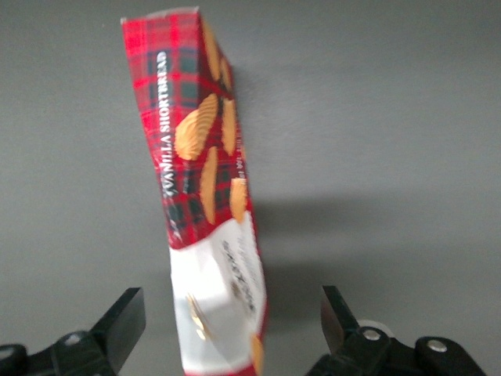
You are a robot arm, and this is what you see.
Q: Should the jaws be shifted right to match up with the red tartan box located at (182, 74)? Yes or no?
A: no
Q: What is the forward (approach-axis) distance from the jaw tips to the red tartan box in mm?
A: about 6 millimetres
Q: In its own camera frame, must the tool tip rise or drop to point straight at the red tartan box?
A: up
